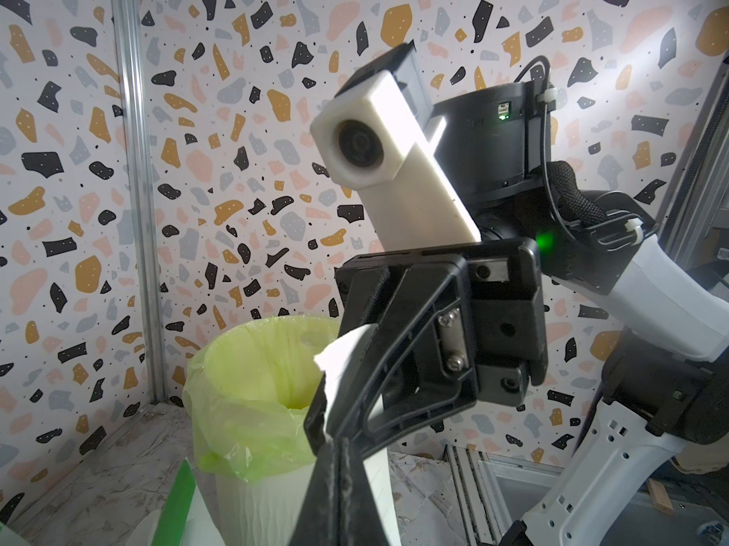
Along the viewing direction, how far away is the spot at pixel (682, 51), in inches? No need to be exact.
22
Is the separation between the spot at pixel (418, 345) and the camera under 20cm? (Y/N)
Y
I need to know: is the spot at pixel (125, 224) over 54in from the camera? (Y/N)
N
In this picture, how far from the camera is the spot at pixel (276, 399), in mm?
551
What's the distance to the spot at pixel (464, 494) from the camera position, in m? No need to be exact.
0.61
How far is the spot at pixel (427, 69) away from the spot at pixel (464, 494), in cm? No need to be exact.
77
